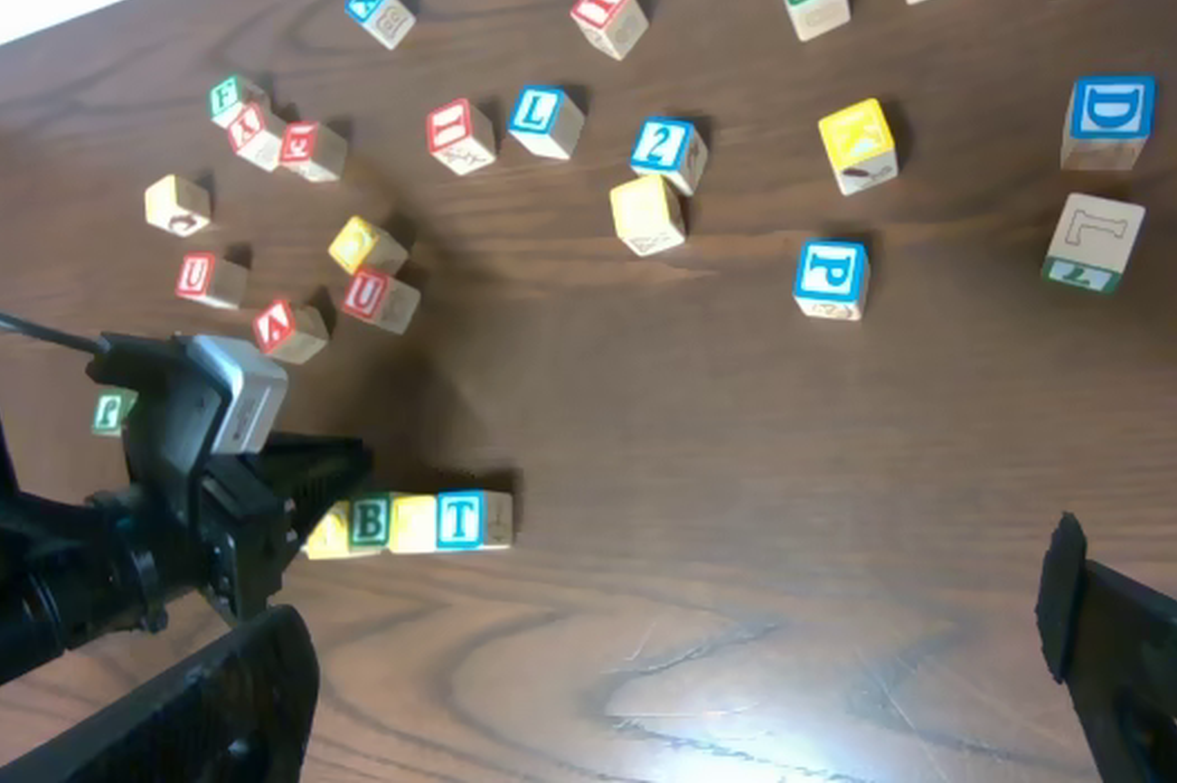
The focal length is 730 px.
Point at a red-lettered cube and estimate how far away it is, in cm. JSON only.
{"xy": [459, 126], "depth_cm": 44.5}
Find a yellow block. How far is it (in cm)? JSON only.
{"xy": [853, 130], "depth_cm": 35.3}
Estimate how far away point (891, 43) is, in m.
0.39
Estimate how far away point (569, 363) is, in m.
0.42
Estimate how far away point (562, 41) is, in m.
0.47
